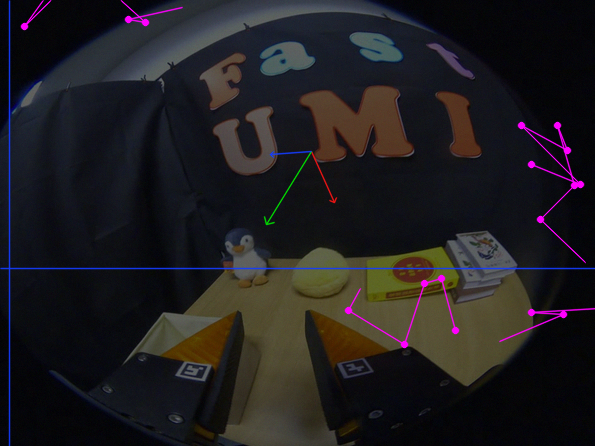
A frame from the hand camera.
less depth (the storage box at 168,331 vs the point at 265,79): storage box at 168,331
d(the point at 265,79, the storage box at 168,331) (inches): 39.1
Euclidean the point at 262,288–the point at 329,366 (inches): 22.9
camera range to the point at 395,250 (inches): 28.8
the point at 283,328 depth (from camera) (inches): 17.4
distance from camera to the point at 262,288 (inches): 24.2
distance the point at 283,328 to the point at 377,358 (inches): 17.4
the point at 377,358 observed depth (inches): 2.7
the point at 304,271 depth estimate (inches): 21.6
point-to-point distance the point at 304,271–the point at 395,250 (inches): 16.2
